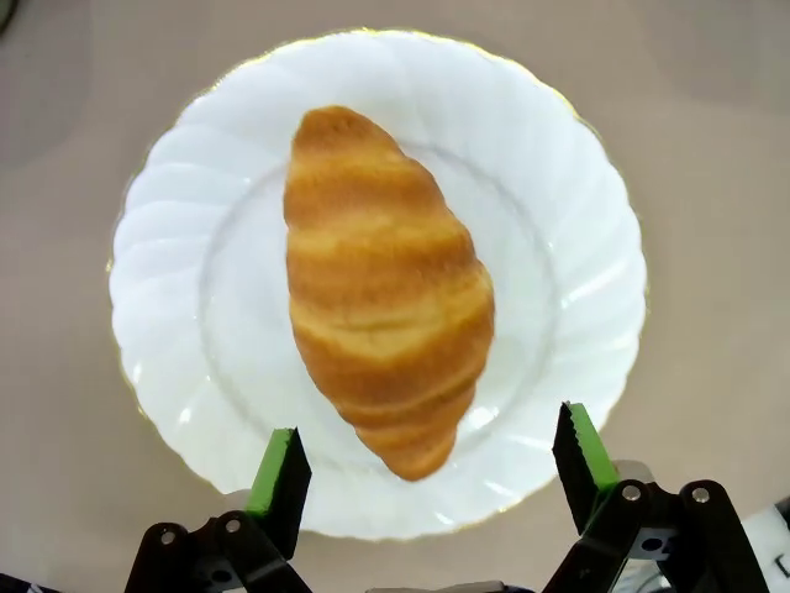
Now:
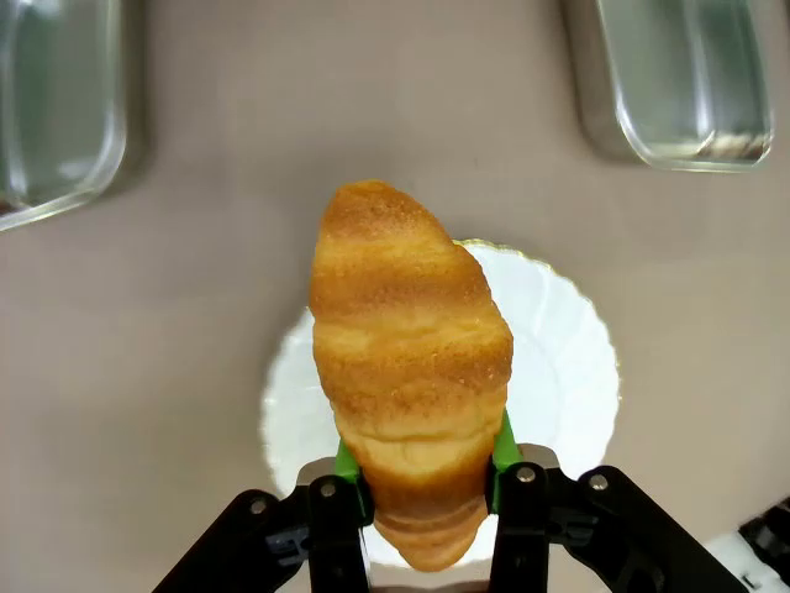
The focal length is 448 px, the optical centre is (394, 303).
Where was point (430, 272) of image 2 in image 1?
moved
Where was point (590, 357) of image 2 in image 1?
[607, 225]
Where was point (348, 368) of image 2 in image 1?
moved
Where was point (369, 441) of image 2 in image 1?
moved
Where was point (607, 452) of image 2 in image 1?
[631, 384]
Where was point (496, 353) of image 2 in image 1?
moved
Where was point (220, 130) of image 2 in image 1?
out of view
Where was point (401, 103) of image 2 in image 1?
out of view
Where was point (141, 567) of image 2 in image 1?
[45, 503]
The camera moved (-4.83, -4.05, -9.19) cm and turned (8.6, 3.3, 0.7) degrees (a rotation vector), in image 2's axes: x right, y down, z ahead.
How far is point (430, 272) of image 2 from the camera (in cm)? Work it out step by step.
Same point in image 1: it moved, so can't triangulate
Depth by eye ≈ 10.9 cm
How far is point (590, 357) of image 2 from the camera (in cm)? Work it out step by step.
Same point in image 1: (607, 225)
Lens distortion: too large to triangulate
Depth by eye ≈ 26.0 cm
